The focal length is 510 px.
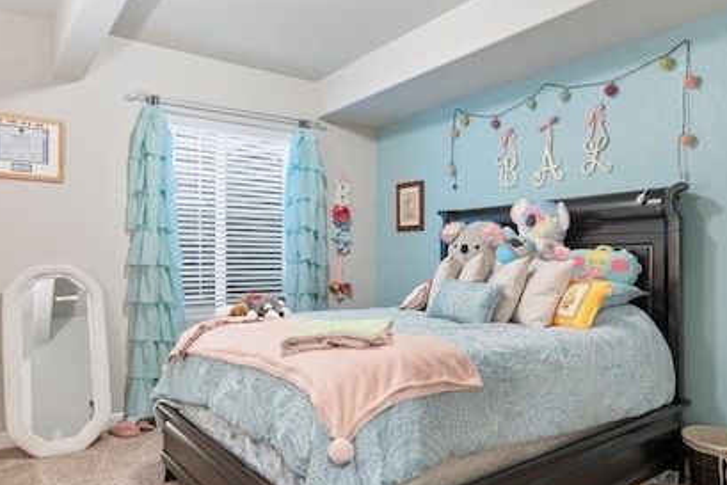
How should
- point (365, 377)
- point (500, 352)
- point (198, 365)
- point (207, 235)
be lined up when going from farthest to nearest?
point (207, 235)
point (198, 365)
point (500, 352)
point (365, 377)

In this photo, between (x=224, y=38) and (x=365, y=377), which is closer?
(x=365, y=377)

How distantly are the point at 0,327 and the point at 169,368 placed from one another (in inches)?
52.4

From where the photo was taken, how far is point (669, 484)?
247 cm

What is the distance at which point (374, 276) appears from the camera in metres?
4.71

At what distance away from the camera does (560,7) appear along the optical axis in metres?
2.51

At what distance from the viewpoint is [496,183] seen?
3624 millimetres

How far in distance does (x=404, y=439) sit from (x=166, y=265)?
251cm

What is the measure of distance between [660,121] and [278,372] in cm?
241

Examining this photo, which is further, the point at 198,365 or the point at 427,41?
the point at 427,41

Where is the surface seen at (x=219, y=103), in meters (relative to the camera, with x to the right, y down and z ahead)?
(-1.08, -1.04, 3.90)

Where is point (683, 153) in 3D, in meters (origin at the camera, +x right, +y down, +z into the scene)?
(1.67, -0.46, 2.67)

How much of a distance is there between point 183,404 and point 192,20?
2.31 meters

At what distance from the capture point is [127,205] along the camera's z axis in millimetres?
3511

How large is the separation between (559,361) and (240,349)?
127 centimetres

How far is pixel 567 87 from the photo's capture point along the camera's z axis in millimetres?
3196

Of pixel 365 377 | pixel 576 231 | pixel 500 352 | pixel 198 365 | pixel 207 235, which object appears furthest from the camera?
pixel 207 235

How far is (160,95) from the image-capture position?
3.66 meters

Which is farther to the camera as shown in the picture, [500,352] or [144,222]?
[144,222]

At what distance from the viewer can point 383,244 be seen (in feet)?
15.2

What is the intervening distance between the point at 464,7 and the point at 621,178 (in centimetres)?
134

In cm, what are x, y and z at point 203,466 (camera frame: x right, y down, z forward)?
(-66, 93, 210)

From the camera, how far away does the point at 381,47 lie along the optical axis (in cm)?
365
